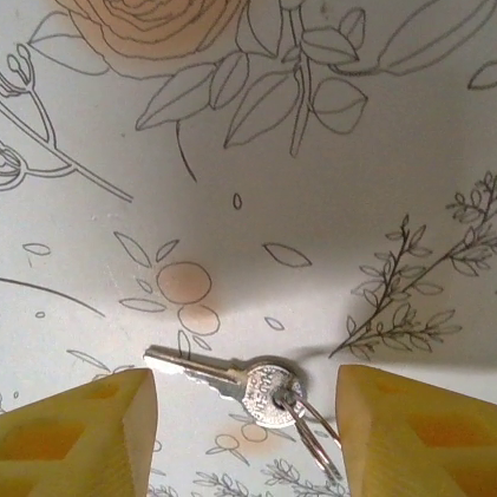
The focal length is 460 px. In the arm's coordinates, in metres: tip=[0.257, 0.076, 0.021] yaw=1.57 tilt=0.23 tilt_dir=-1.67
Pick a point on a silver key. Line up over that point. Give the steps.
Silver key: pixel (224, 377)
Where the gripper would land: (258, 347)
Offset right in the picture ≈ -0.008 m
Offset up in the picture ≈ -0.010 m
Picture right, in the arm's axes = (cos(yaw), sin(yaw)) = (cos(1.57), sin(1.57)) = (0.001, 1.000)
Picture up, in the arm's axes = (-sin(yaw), cos(yaw)) = (-1.000, 0.001)
Move = offset right * picture right + offset up * picture up = -0.008 * (0.001, 1.000) + (-0.010) * (-1.000, 0.001) = (0.010, -0.008) m
Target = tip + move = (0.257, 0.076) + (0.010, -0.008) = (0.267, 0.068) m
Length of the move = sqrt(0.010^2 + (-0.008)^2) = 0.013 m
Lined up before moving (within 0.02 m)? 0.013 < 0.02, so yes
